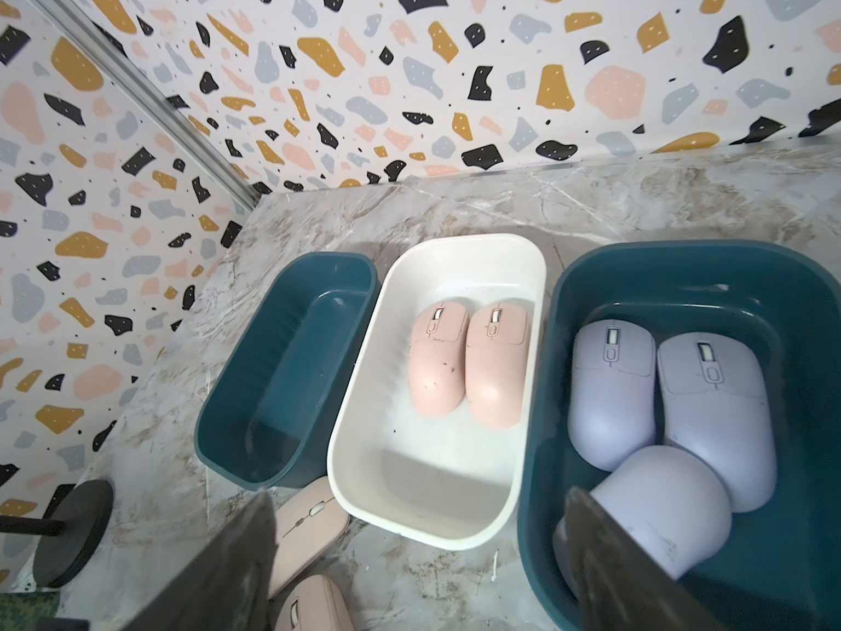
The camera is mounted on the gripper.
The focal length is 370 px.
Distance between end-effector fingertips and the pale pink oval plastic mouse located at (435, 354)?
Approximately 24.9 cm.
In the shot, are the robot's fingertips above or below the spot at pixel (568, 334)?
Below.
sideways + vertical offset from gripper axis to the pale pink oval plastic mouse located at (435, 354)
Right: 1.0 cm, then down: 10.7 cm.
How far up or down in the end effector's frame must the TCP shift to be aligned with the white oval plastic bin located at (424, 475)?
Down: 18.9 cm.
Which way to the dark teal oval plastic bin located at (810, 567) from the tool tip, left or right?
Right.
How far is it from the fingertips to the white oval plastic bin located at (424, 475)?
Approximately 25.2 cm.
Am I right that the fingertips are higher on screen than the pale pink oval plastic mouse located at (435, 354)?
No.
